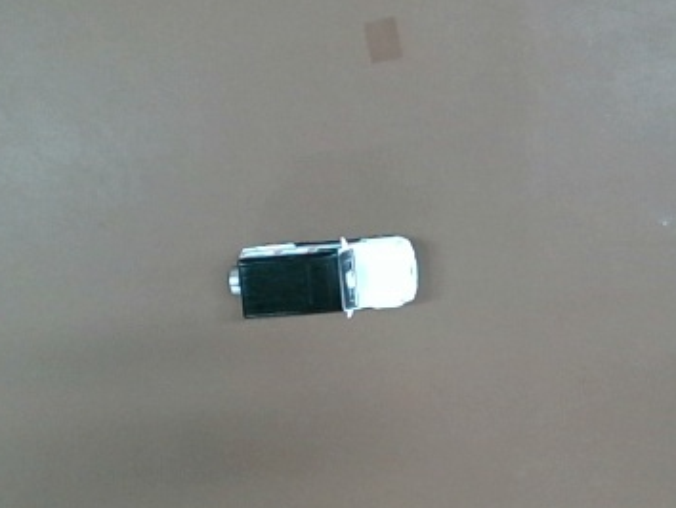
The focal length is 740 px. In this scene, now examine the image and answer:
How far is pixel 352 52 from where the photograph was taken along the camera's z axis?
0.54 meters

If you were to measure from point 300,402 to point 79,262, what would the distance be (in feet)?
0.66

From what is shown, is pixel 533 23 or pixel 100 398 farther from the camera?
pixel 100 398

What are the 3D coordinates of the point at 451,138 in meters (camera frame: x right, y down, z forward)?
(0.084, -0.084, 0.536)

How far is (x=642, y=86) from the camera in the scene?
51.3 centimetres

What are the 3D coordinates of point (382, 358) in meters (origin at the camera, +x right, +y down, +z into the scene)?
(0.035, 0.079, 0.561)

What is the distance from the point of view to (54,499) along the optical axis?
1.994 feet

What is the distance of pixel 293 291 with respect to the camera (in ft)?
1.73

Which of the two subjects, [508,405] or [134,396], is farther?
[134,396]

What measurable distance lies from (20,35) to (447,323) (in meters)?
0.38

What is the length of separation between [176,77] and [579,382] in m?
0.38

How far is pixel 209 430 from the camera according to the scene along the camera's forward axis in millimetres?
585

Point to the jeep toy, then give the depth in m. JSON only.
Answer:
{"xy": [329, 277], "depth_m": 0.524}

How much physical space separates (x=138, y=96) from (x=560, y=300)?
347 millimetres

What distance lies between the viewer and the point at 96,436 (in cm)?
59.7

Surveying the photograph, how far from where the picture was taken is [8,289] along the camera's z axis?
1.948 feet

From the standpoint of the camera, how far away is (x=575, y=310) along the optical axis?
53.7cm
